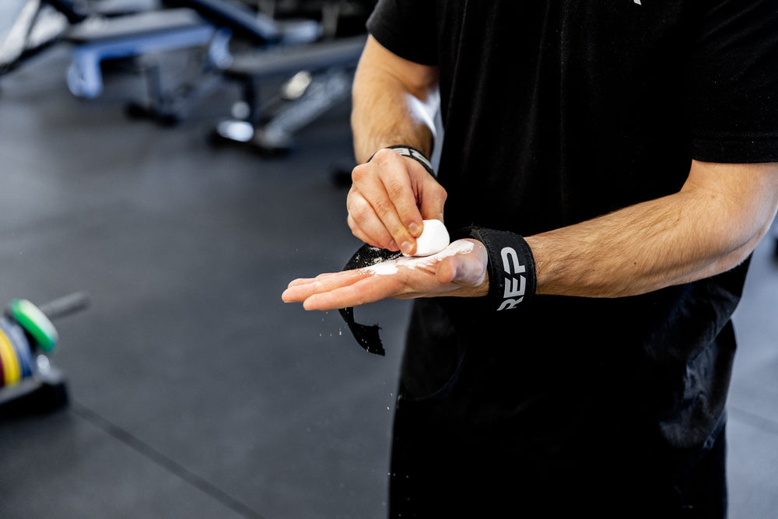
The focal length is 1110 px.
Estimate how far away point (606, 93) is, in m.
1.10
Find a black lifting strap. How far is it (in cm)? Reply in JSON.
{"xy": [348, 313], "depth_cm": 102.6}
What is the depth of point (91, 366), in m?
2.12
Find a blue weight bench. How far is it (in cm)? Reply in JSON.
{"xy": [134, 43], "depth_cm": 372.9}
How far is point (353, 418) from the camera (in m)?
1.95
